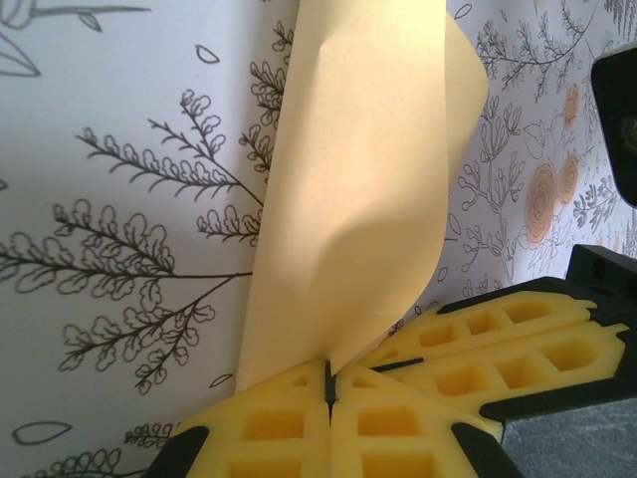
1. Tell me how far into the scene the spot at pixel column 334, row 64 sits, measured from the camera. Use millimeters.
74 millimeters
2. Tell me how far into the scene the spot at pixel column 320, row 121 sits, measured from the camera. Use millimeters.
76 millimeters
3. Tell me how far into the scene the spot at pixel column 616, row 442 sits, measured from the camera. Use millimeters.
70 millimeters
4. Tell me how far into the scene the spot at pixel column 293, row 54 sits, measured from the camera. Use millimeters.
75 millimeters
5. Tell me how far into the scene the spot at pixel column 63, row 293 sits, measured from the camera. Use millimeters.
57 millimeters
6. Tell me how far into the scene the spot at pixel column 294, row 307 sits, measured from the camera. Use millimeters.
81 millimeters
